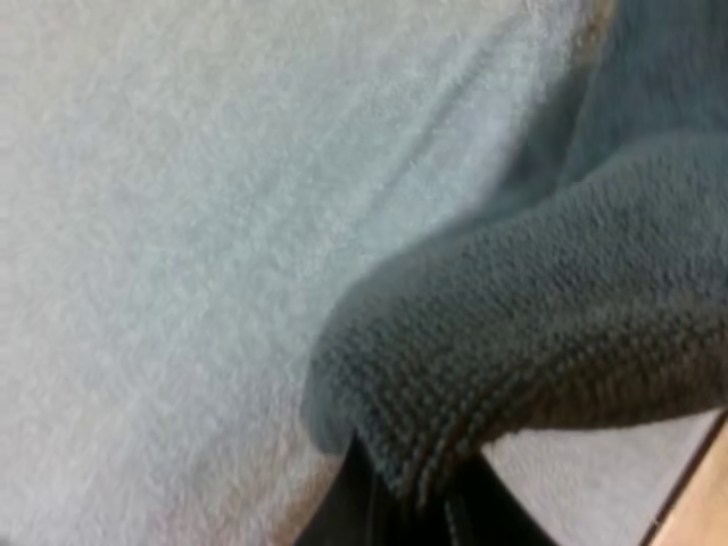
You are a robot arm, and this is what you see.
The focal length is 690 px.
From the lens, the point at (396, 241) is about 363 mm away.
In this image, the depth of the point at (296, 189) is roughly 371 mm.
The distance from the camera to the point at (336, 93) is 374 mm.
Relative to the camera, the point at (77, 19) sits at a depth of 396 mm.
The point at (414, 174) lies at roughly 365 mm from the camera.
From the lens, the point at (189, 218) is about 376 mm away.
